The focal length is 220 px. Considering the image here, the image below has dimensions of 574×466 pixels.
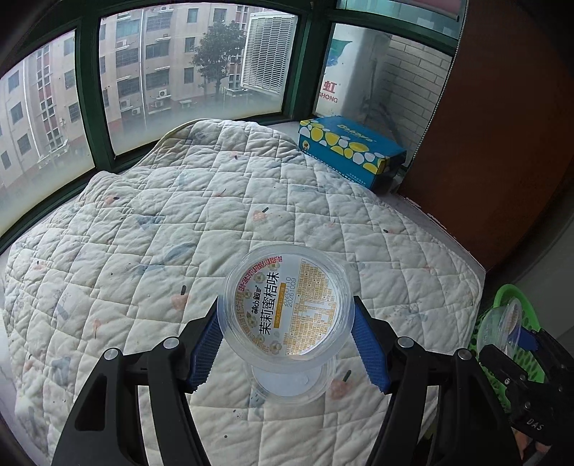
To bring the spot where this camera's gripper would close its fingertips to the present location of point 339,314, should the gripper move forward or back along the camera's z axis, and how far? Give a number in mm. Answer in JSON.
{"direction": "back", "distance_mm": 23}

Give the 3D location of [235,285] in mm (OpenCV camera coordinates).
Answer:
(-26, 21, 110)

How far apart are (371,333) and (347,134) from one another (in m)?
0.467

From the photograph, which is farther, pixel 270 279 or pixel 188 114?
pixel 188 114

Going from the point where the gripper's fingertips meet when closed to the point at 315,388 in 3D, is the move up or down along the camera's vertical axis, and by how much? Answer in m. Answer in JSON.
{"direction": "down", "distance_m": 0.117}

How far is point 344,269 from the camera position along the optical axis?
0.299m

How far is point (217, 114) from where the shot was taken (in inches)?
21.26

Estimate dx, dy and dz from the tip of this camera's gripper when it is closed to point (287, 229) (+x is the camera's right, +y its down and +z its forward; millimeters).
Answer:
(1, -56, 202)

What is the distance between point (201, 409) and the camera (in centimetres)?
16.4

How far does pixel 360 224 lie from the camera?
1.204ft

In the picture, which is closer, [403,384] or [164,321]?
[403,384]

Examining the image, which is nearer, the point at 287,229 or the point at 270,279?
the point at 270,279

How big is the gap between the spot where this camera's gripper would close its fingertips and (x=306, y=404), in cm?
14.2

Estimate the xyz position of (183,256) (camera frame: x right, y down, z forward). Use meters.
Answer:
(-0.140, 0.017, 0.277)

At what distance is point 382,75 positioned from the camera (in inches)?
28.68

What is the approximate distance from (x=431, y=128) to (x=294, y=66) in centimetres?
47.8

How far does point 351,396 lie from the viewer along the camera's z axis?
0.190m

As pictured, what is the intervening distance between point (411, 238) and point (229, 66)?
616 millimetres

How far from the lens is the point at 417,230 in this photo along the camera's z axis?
0.375 meters

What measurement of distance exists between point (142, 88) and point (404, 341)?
61.0 centimetres

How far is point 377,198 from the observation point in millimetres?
415

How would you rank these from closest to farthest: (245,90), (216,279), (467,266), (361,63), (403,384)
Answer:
1. (403,384)
2. (216,279)
3. (467,266)
4. (245,90)
5. (361,63)

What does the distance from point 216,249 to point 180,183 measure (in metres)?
0.180

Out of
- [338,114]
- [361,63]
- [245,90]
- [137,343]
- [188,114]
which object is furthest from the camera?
[338,114]

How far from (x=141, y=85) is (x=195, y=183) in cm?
30.5

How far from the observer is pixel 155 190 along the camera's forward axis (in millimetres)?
353

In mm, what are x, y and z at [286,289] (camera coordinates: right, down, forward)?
(0, 24, 117)
